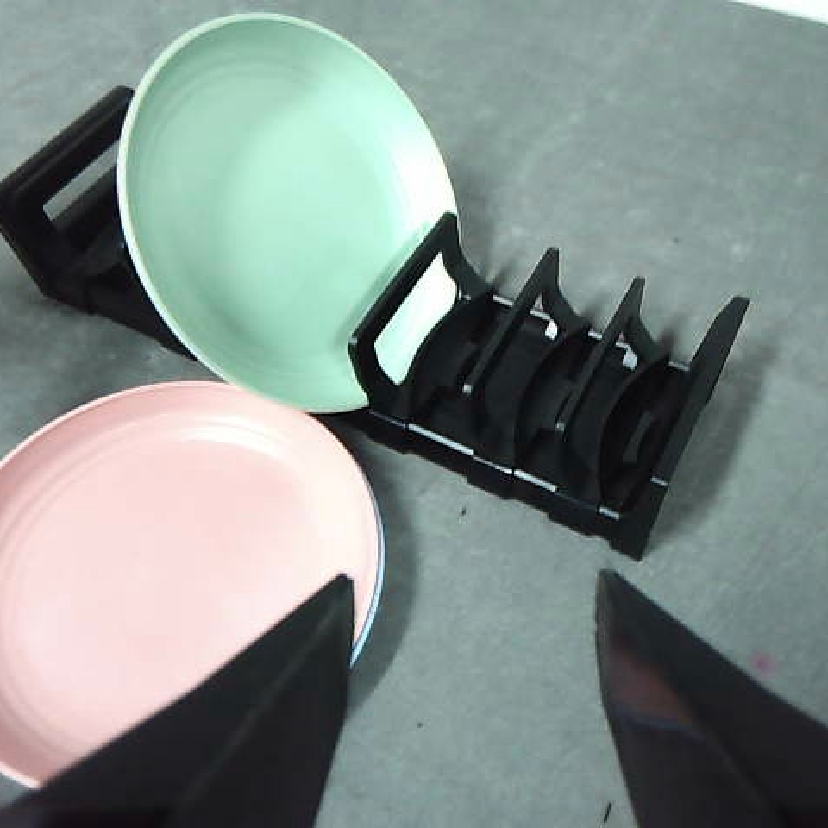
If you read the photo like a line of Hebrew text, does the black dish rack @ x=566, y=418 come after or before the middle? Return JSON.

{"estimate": "before"}

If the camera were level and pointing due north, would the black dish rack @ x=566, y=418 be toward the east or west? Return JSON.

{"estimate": "east"}

